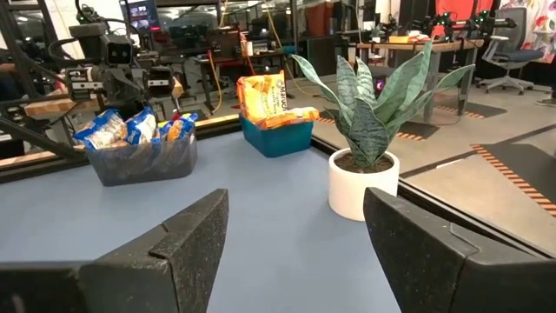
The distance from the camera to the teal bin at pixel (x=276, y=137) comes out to 1.9ft.
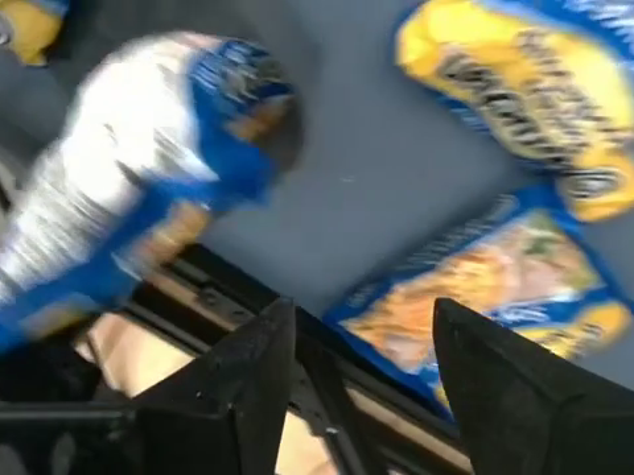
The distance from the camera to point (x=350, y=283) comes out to 0.8ft.
